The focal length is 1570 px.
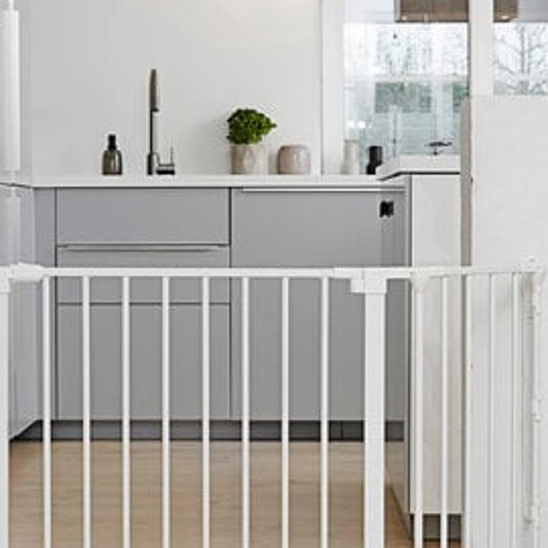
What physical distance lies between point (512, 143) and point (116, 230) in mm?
3249

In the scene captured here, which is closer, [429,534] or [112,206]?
[429,534]

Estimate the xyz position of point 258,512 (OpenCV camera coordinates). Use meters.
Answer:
(-0.04, 0.67, 4.41)

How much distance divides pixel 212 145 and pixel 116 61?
522 mm

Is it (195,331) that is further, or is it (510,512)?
(195,331)

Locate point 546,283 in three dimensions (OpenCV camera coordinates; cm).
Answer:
(50, 2, 285)

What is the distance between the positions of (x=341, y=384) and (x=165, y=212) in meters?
0.93

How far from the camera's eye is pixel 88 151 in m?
6.53

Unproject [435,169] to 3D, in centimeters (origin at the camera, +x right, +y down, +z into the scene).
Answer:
(41, -26, 394)

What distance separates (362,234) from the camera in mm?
5874

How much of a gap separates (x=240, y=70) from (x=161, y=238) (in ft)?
3.27

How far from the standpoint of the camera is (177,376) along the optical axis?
596 cm

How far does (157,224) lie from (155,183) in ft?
0.51

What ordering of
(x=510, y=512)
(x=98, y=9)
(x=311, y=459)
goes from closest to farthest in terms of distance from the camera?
(x=510, y=512) < (x=311, y=459) < (x=98, y=9)

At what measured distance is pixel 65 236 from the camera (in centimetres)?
594

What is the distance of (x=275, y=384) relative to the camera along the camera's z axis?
233 inches

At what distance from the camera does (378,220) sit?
231 inches

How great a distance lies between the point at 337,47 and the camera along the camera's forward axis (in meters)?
6.55

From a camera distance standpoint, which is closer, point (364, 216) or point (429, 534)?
point (429, 534)

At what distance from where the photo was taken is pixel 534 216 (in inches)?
112

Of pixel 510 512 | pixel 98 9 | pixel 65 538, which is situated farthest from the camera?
pixel 98 9

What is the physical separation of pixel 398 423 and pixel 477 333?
280cm

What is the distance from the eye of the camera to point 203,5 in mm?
6552
